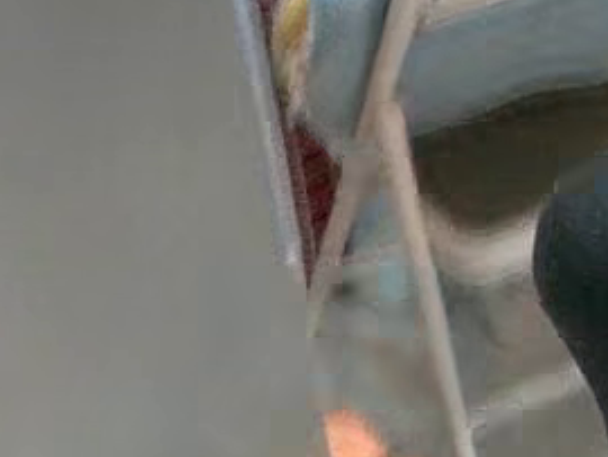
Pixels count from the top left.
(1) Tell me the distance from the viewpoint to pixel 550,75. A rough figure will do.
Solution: About 92 centimeters
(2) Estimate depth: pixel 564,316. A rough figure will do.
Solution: About 10 centimeters
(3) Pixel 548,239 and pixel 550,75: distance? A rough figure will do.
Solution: About 85 centimeters
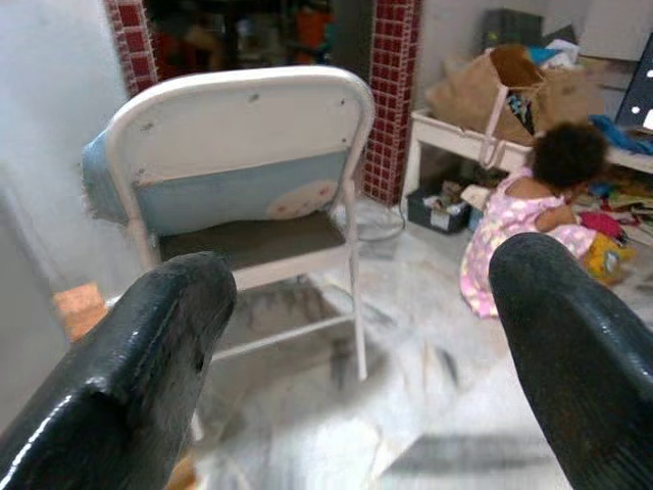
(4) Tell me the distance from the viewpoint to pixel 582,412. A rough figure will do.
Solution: About 7 centimeters
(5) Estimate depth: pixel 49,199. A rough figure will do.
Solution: About 97 centimeters
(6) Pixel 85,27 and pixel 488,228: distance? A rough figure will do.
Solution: About 114 centimeters
